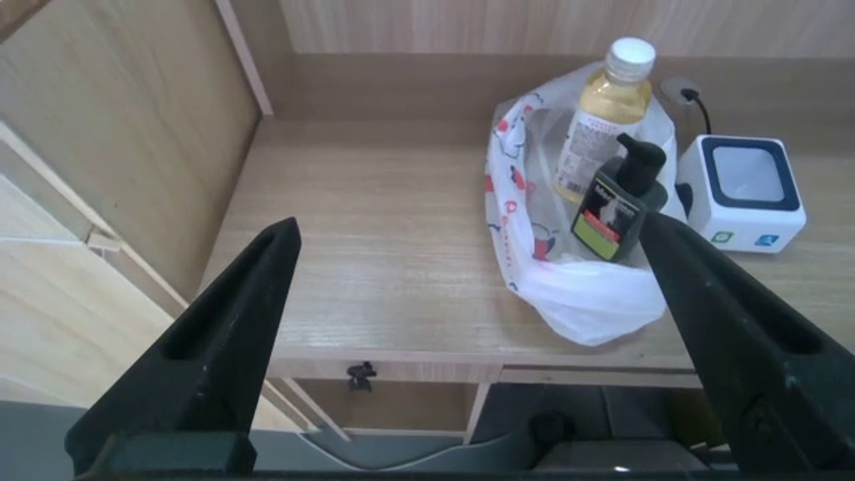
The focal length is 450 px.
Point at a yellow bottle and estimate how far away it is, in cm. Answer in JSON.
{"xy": [616, 94], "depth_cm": 40.5}
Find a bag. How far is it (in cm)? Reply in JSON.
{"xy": [597, 299], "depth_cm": 37.9}
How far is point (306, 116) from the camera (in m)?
0.606
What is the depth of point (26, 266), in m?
0.406
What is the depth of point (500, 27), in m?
0.644
